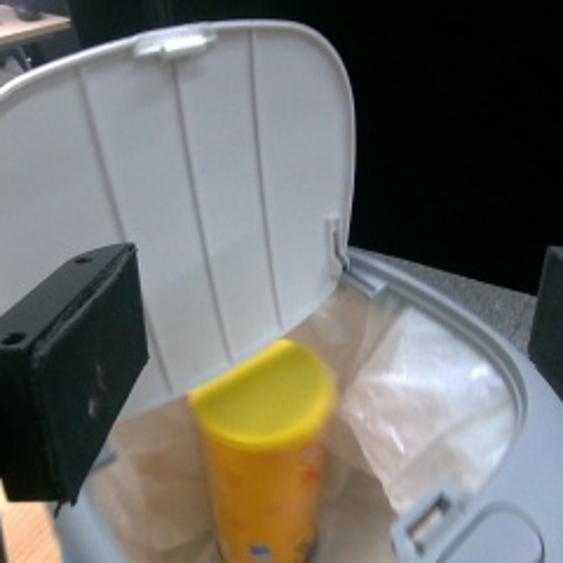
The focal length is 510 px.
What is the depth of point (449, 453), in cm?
22.2
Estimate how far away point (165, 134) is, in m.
0.186
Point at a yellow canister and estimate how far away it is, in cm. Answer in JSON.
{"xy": [266, 451], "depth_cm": 23.9}
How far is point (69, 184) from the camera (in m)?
0.168
